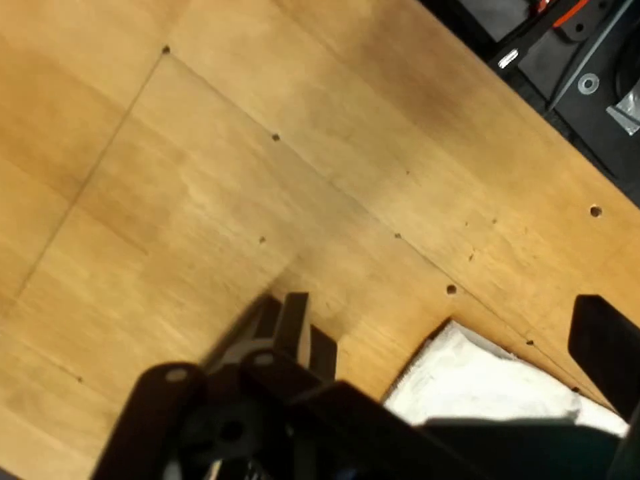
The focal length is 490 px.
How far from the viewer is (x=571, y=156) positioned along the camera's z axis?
1.213 feet

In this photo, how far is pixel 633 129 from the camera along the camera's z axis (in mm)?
466

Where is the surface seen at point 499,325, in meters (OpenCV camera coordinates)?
(0.158, 0.076, 0.423)

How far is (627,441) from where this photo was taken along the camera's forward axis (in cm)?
7.6

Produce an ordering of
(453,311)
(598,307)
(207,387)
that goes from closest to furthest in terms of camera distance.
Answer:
(207,387)
(598,307)
(453,311)

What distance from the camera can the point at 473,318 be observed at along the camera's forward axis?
0.423m

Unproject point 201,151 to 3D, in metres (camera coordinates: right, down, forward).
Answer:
(-0.094, -0.070, 0.394)

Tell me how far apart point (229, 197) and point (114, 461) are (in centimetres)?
32.9

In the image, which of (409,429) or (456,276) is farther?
(456,276)

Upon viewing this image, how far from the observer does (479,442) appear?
3.48 inches

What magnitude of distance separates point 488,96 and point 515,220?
0.102 metres

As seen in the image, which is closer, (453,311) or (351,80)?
(351,80)

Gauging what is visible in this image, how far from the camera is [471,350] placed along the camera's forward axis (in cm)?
41.5

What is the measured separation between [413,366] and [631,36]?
0.364 meters

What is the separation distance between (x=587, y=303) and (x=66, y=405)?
1.635 ft

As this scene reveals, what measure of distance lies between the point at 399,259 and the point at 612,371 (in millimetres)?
281

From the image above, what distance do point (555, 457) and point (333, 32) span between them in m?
0.333

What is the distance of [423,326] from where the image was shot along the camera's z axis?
1.409 ft

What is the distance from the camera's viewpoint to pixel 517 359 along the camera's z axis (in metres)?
0.420

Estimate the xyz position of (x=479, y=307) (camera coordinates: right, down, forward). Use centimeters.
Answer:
(13.9, 5.9, 41.9)

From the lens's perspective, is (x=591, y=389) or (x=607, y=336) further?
(x=591, y=389)

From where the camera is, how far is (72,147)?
40.2 centimetres

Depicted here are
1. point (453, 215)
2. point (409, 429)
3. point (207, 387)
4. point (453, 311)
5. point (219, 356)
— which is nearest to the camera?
point (409, 429)
